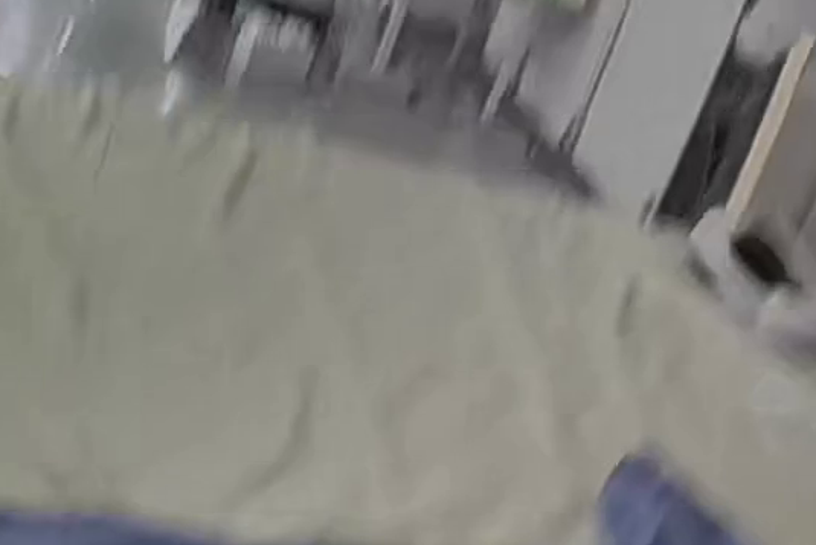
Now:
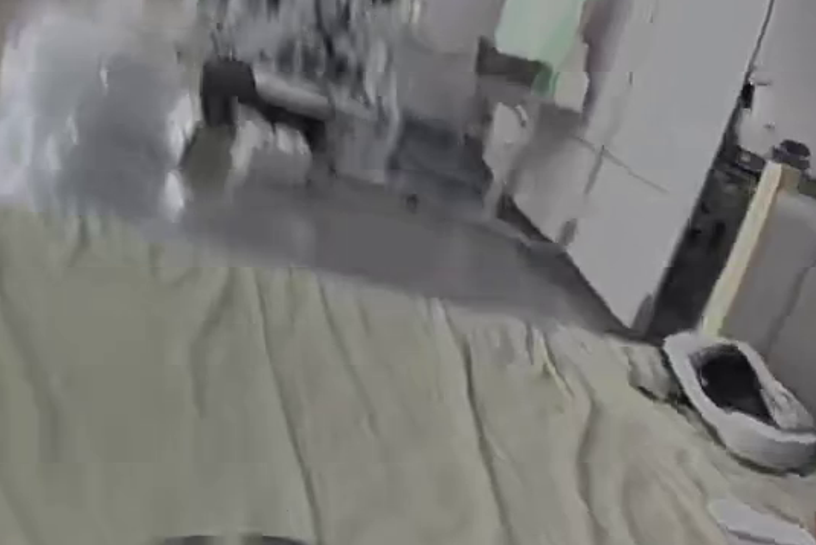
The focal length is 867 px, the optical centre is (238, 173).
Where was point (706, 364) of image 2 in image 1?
[737, 244]
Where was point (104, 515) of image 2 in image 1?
[140, 379]
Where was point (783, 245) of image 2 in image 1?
[807, 131]
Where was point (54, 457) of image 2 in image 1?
[82, 318]
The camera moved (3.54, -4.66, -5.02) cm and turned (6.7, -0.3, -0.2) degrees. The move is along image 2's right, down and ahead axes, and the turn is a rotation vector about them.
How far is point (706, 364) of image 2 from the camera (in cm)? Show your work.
Same point in image 1: (737, 244)
Lens distortion: too large to triangulate
Estimated depth ≈ 118.2 cm
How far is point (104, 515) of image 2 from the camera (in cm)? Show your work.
Same point in image 1: (140, 379)
Lens distortion: too large to triangulate
Estimated depth ≈ 59.4 cm
